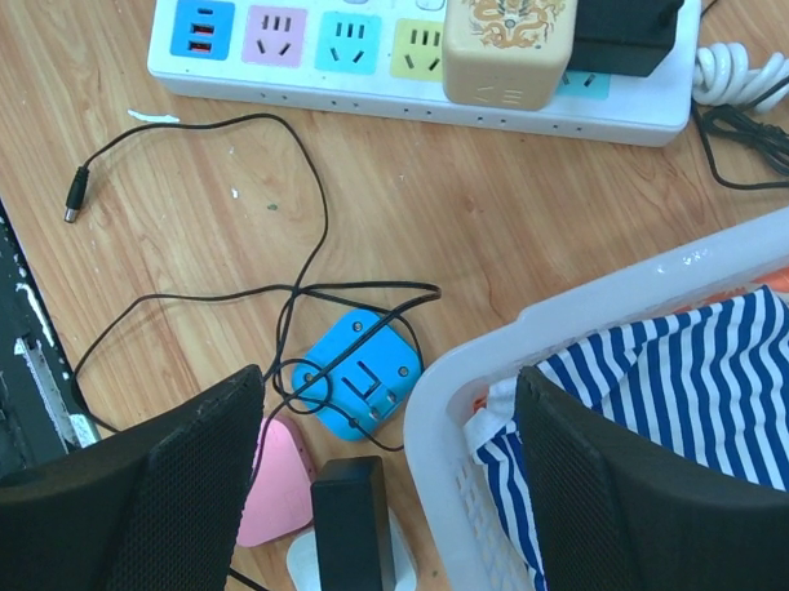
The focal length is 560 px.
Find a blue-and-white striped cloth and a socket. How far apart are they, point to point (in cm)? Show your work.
Blue-and-white striped cloth: at (725, 380), depth ≈ 25.6 cm
Socket: at (276, 25), depth ≈ 30.8 cm
Offset across the image ≈ 29.1 cm
Depth offset = 30.8 - 25.6 = 5.2 cm
Straight-line distance = √(offset across the image² + depth offset²) = √(29.1² + 5.2²) = 29.6 cm
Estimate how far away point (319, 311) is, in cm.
33.0
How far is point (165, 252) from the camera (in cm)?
33.8
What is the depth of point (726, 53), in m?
0.291
